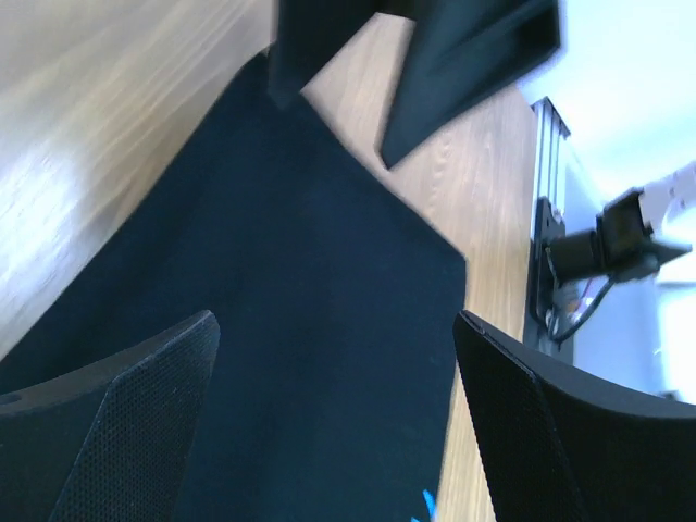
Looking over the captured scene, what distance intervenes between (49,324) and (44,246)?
0.111ft

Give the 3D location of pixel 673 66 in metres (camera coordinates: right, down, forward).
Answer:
(0.483, -0.300, 0.631)

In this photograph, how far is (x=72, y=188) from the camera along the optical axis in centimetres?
19.2

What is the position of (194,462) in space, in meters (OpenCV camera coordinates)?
(-0.073, 0.091, 0.197)

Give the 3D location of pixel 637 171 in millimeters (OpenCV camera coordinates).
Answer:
(544, -182, 799)

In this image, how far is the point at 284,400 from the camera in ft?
0.79

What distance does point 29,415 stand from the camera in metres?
0.06

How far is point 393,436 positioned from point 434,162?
26.3 cm

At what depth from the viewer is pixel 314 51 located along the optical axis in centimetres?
22.2

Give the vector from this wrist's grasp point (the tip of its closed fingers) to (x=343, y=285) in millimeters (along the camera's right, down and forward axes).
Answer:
(0, -3, 151)

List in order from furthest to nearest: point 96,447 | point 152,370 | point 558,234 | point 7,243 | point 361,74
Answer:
point 558,234
point 361,74
point 7,243
point 152,370
point 96,447

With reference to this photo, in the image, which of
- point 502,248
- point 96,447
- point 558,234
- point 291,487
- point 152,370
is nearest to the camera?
point 96,447

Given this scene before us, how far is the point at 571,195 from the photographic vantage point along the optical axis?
2.368 ft

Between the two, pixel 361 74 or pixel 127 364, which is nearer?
pixel 127 364

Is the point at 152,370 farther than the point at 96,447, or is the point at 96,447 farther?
the point at 152,370

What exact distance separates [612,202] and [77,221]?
1.711ft

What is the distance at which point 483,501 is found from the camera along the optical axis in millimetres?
368

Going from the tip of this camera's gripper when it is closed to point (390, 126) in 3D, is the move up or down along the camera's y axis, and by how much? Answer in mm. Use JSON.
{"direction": "up", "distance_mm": 67}

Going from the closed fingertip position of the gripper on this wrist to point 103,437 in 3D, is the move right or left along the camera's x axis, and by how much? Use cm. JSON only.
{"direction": "left", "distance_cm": 4.2}

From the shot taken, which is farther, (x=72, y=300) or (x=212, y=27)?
(x=212, y=27)

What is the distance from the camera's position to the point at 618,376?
703 millimetres

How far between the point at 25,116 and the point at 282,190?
0.438ft

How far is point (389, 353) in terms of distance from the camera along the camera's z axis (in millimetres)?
319

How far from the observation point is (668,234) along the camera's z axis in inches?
16.75

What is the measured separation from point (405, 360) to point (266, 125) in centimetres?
19.8

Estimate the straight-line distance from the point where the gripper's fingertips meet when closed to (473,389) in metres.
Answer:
0.05
